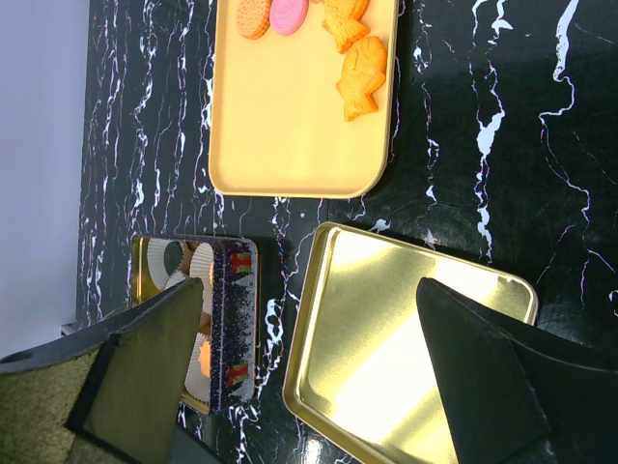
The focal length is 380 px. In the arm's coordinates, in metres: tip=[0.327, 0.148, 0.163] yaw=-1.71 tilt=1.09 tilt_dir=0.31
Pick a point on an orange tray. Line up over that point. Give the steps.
Orange tray: pixel (282, 139)
Spot straight below the gripper: (448, 272)
Error right in the image ≈ -0.155 m
Error up in the image ≈ 0.124 m
Image right, in the arm's axes = (cos(yaw), sin(yaw)) = (cos(-1.71), sin(-1.71)) = (-0.139, -0.990)
Image up, in the arm's axes = (-sin(yaw), cos(yaw)) = (0.990, -0.139)
Move = error right * image right + error up * image up = -0.155 * (-0.139, -0.990) + 0.124 * (0.990, -0.139) = (0.144, 0.136) m
New position = tip + move = (0.327, 0.148) + (0.144, 0.136) = (0.471, 0.284) m
Distance to move = sqrt(0.144^2 + 0.136^2) = 0.198 m
Lined up already (within 0.02 m)? 0.198 >= 0.02, so no
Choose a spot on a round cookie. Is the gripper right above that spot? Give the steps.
Round cookie: pixel (252, 14)
Spot straight below the gripper: (448, 272)
Error right in the image ≈ -0.181 m
Error up in the image ≈ 0.254 m
Image right, in the arm's axes = (cos(yaw), sin(yaw)) = (cos(-1.71), sin(-1.71)) = (-0.139, -0.990)
Image up, in the arm's axes = (-sin(yaw), cos(yaw)) = (0.990, -0.139)
Move = error right * image right + error up * image up = -0.181 * (-0.139, -0.990) + 0.254 * (0.990, -0.139) = (0.277, 0.144) m
New position = tip + move = (0.327, 0.148) + (0.277, 0.144) = (0.604, 0.292) m
Distance to move = sqrt(0.277^2 + 0.144^2) = 0.312 m
Lined up (within 0.02 m)? 0.312 >= 0.02, so no
